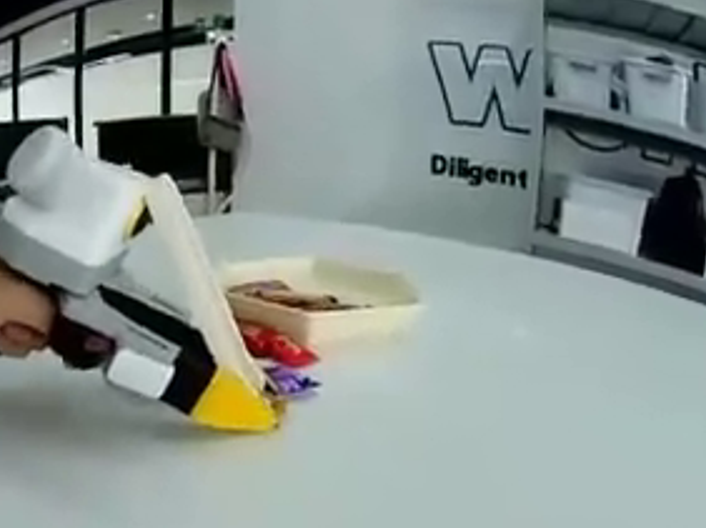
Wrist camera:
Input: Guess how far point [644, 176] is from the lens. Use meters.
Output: 2.363 meters.
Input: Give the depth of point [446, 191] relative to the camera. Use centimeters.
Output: 276.5 centimeters.
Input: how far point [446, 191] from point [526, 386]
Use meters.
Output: 2.446 meters.
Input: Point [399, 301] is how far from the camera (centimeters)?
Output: 51.9 centimeters.
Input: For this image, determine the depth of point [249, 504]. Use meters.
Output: 0.217 meters.
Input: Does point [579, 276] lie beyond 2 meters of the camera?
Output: No.
